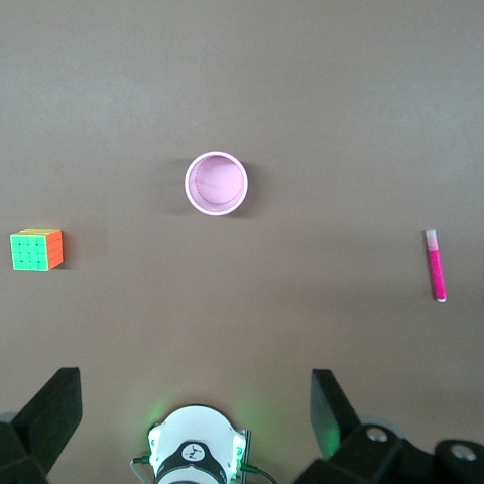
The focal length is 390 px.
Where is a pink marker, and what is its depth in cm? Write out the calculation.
Pixel: (432, 237)
Edge pixels: (430, 229), (441, 302)
Size in pixels = sqrt((441 - 430)^2 + (302 - 229)^2) = 74 px
Physical size ≈ 13.1 cm
Depth = focal length * physical size / size in pixels = 390 * 13.1 / 74 = 69.0 cm
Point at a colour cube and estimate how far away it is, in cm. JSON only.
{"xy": [37, 247], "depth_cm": 62.9}
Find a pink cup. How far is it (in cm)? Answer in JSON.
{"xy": [216, 184], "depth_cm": 64.6}
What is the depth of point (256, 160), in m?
0.64
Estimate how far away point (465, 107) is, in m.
0.62
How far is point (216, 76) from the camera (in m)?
0.62
